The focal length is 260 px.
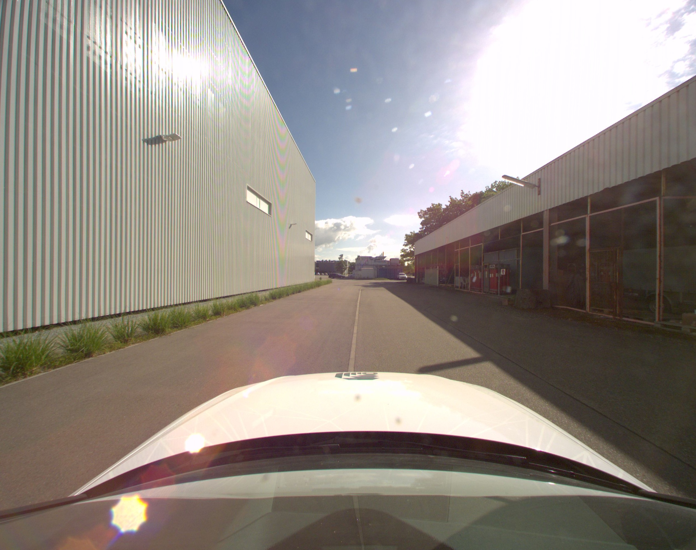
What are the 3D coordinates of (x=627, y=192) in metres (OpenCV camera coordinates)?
(13.04, -3.82, 12.37)

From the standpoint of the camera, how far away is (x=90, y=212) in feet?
21.9

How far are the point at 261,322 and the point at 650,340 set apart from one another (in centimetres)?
903

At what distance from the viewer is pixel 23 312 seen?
5.39 metres

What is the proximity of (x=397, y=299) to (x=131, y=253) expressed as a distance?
11.5 m

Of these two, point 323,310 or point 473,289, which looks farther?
point 473,289

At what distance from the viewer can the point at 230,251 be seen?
13.8 metres

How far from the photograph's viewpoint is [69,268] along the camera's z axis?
6.24 meters

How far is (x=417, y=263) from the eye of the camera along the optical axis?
1441 inches

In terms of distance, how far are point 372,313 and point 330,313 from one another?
62.6 inches

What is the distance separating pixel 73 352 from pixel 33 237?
3.36 meters

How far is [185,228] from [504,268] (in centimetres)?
1678

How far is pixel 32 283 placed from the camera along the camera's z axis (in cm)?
547

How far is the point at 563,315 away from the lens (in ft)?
27.1

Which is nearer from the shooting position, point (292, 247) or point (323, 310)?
point (323, 310)

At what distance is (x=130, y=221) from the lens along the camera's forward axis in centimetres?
789

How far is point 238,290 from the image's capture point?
1465 centimetres

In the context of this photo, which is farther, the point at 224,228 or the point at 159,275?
the point at 224,228

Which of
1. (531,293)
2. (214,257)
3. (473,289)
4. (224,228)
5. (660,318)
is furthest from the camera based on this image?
(473,289)

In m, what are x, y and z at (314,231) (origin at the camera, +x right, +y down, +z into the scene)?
(-5.49, -5.87, 37.15)

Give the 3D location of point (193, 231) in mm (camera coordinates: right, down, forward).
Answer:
(-6553, -1705, 10707)

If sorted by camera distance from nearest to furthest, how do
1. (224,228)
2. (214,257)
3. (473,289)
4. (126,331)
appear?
(126,331), (214,257), (224,228), (473,289)

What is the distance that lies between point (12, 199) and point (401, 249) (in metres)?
44.9
